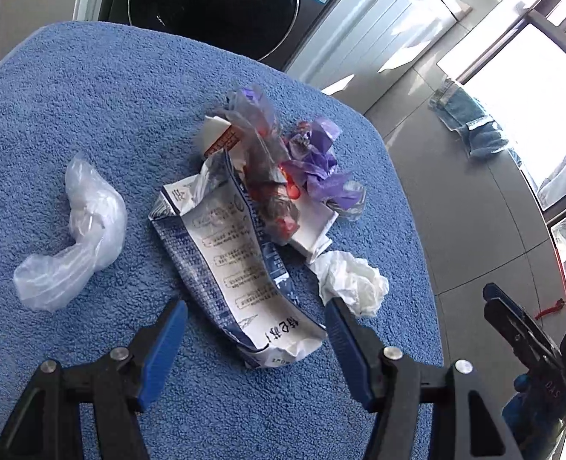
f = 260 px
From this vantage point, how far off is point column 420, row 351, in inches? Estimated at 9.7 inches.
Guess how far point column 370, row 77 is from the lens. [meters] Close to 0.842 meters.
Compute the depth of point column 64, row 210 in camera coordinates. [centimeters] Close to 12.2 centimeters.
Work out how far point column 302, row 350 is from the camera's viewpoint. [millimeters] I'd estimate 149 millimeters.
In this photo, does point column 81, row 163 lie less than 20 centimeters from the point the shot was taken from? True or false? true
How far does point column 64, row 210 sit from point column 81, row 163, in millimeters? I get 33 millimeters.
